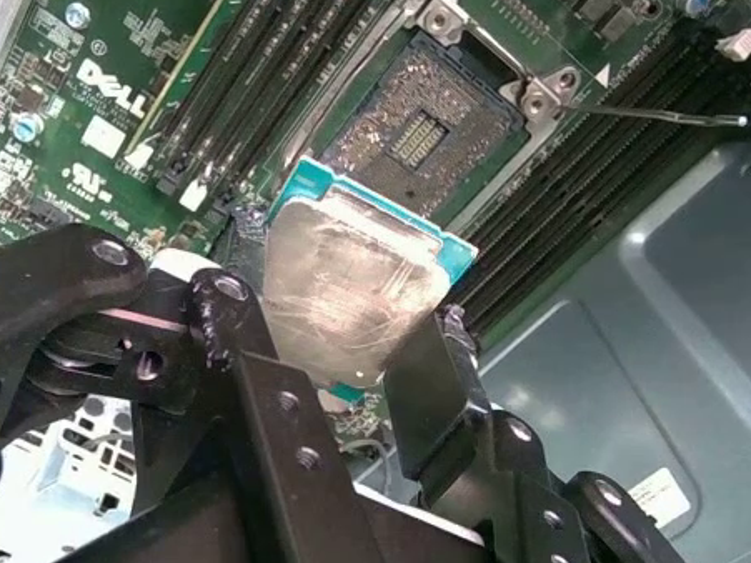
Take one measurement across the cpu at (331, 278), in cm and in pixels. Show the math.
True size: about 3.9 cm
Edge pixels: (265, 241), (415, 325)
Size in the image = sqrt((415 - 265)^2 + (325 - 241)^2) = 172 px
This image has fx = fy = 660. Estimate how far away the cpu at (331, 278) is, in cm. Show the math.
Depth = focal length * true size / size in the image = 660 * 3.9 / 172 = 15.0 cm
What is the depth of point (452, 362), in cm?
13.5
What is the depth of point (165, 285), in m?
0.116
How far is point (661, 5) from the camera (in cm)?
21.6
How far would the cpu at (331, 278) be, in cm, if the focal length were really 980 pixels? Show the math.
Depth = focal length * true size / size in the image = 980 * 3.9 / 172 = 22.2 cm
